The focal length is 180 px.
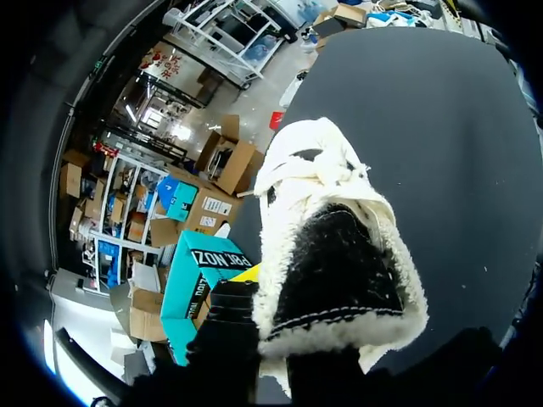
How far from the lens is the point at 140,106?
2240 mm

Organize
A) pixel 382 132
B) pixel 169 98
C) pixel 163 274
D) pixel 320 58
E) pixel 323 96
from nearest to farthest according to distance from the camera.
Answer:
pixel 382 132
pixel 323 96
pixel 320 58
pixel 163 274
pixel 169 98

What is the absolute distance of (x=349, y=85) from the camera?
342 mm

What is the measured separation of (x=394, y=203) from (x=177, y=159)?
277.7cm

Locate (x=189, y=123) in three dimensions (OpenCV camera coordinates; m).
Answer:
(-1.947, -1.769, 3.589)

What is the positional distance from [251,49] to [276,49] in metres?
0.687

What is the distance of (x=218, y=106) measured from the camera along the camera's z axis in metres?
3.231

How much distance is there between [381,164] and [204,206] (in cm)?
127.8

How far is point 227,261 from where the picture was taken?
1.109 feet

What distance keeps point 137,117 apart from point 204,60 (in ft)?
5.184

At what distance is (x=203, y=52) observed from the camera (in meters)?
2.071

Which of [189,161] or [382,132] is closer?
[382,132]

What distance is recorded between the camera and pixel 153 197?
204.1 centimetres

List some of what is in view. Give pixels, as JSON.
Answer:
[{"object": "shoebox", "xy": [200, 270]}, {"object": "shoe", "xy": [335, 255]}]

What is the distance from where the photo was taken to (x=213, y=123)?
320.3cm

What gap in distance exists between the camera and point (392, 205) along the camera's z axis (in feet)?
0.748

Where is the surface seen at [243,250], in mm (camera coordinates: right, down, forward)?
(-75, 128, 430)

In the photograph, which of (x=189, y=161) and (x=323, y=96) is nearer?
(x=323, y=96)
